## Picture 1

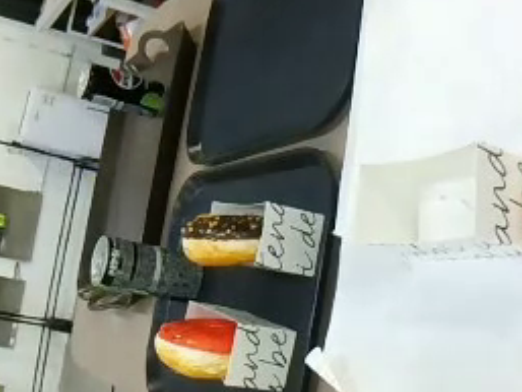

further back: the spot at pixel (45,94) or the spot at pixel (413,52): The spot at pixel (45,94)
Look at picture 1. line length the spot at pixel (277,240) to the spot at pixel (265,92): 16.7 centimeters
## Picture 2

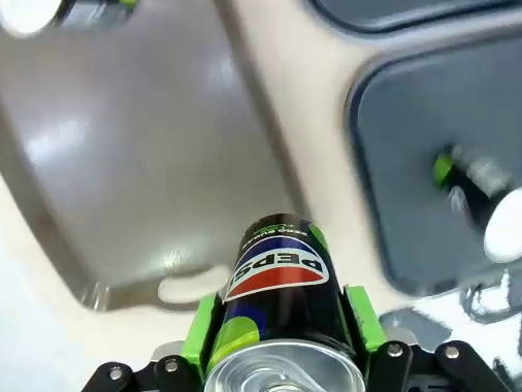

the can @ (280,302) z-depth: 11.5 centimeters
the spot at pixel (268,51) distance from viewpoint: 29.0 centimeters
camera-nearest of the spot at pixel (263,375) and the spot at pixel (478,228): The spot at pixel (263,375)
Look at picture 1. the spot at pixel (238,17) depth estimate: 76.4 centimeters
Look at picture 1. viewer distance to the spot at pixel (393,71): 48.1 centimeters
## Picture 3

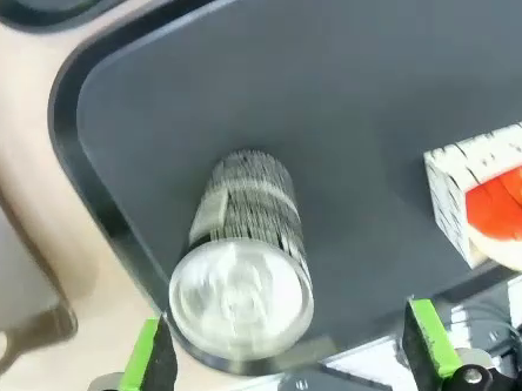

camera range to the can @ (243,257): 14.5 centimeters
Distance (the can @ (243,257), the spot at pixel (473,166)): 15.0 centimeters
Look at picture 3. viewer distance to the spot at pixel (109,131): 24.2 centimeters
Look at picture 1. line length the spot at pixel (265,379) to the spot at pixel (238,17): 38.9 centimeters
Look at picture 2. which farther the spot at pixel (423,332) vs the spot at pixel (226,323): The spot at pixel (423,332)
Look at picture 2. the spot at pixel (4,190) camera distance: 35.7 centimeters
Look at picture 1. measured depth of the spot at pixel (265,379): 55.5 centimeters
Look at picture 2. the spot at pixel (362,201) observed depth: 34.4 centimeters
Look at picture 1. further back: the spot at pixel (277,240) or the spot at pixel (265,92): The spot at pixel (265,92)
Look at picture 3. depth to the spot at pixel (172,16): 21.6 centimeters
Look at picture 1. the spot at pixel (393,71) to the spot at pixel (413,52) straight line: 2.0 centimeters
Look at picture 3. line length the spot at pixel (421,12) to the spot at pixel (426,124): 6.8 centimeters
